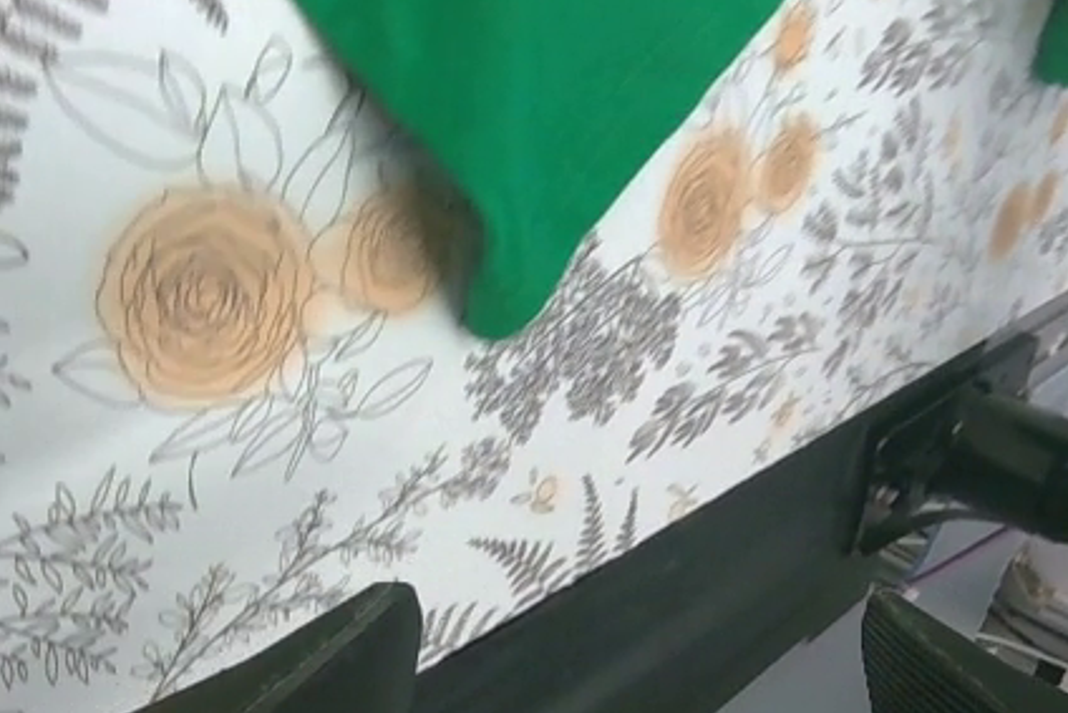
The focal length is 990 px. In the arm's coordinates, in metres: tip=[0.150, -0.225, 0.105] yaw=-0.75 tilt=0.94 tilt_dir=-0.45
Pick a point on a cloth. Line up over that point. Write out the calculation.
Cloth: pixel (540, 21)
Spot straight below the gripper: (273, 416)
Offset right in the picture ≈ 0.067 m
Offset up in the picture ≈ 0.063 m
Picture right, in the arm's axes = (cos(yaw), sin(yaw)) = (cos(-0.75), sin(-0.75)) = (0.732, -0.682)
Picture up, in the arm's axes = (-sin(yaw), cos(yaw)) = (0.682, 0.732)
Move = offset right × picture right + offset up × picture up = 0.067 × (0.732, -0.682) + 0.063 × (0.682, 0.732) = (0.092, 0.000) m
Target = tip + move = (0.150, -0.225) + (0.092, 0.000) = (0.242, -0.225) m
Length of the move = √(0.092² + 0.000²) = 0.092 m
Lined up before moving (within 0.02 m)? 0.092 ≥ 0.02, so no
